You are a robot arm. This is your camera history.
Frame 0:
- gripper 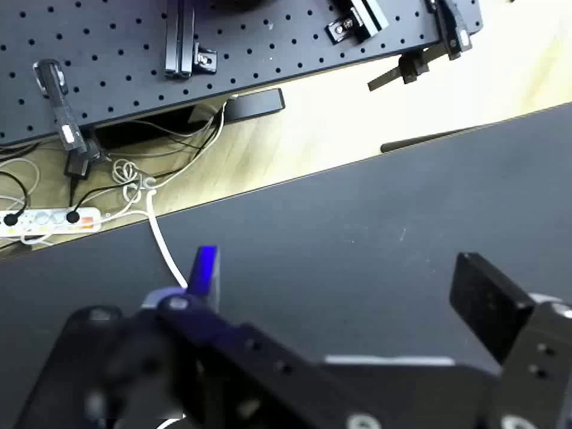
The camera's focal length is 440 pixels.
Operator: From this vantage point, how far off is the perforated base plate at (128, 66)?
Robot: 57.7 cm
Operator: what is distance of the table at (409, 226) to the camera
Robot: 77.2 cm
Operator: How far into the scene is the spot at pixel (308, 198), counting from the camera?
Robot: 71.7 cm
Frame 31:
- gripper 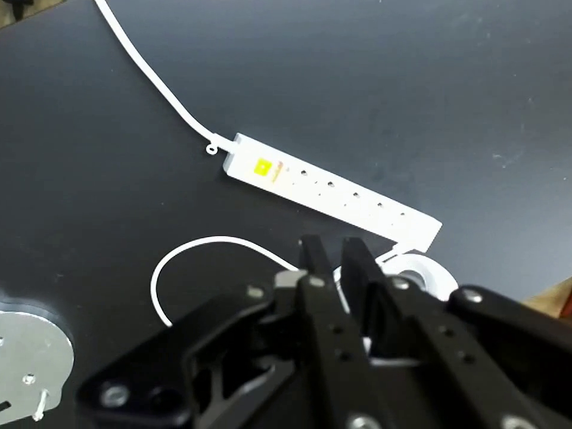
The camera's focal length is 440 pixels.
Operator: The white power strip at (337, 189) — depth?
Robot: 58.8 cm
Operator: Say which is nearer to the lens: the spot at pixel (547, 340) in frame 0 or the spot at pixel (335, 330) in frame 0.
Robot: The spot at pixel (547, 340) in frame 0
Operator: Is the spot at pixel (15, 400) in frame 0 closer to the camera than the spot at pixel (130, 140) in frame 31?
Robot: No
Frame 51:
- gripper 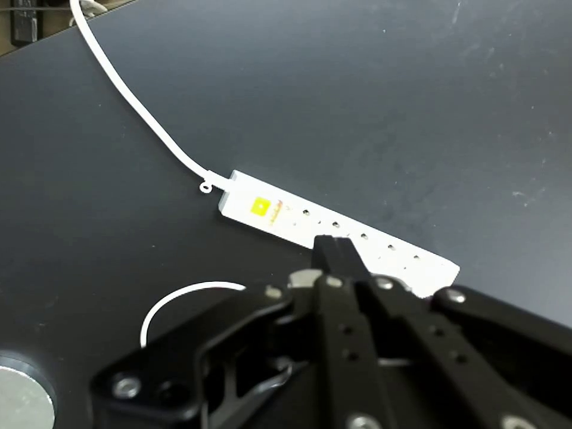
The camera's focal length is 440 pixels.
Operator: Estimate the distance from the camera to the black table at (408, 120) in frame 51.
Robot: 55.3 cm
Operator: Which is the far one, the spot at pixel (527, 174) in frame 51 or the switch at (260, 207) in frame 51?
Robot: The spot at pixel (527, 174) in frame 51
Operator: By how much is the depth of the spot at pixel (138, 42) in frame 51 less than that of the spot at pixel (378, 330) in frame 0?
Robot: 32.1 cm
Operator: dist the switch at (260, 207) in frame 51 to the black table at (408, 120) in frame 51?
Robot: 21.7 cm
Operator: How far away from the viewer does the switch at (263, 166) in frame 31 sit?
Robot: 54.4 cm
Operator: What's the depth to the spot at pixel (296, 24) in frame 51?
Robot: 48.7 cm
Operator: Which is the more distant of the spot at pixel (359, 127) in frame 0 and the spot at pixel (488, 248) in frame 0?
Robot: The spot at pixel (359, 127) in frame 0
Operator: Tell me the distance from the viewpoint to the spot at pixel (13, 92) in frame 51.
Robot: 42.8 cm
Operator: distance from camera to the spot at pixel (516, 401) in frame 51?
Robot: 7.7 cm
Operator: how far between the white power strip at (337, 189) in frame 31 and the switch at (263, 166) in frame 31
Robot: 11.0 cm
